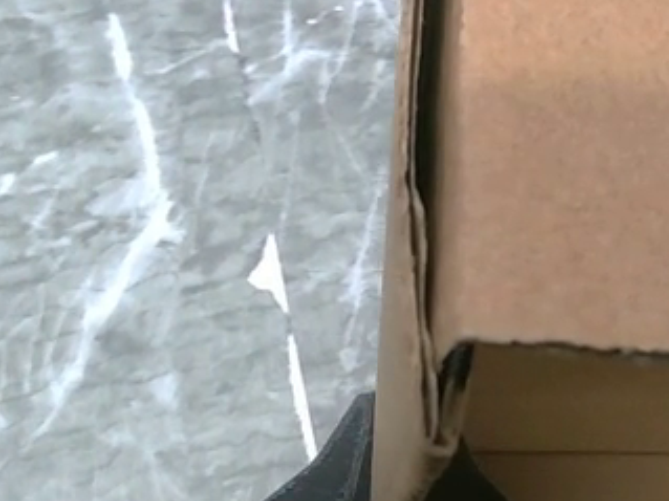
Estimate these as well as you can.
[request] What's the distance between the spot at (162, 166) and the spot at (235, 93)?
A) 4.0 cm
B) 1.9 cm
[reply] A
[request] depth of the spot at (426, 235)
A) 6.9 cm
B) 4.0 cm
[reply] A
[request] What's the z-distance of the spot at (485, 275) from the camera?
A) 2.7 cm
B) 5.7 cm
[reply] B
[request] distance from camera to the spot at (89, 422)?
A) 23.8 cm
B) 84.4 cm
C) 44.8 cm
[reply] A
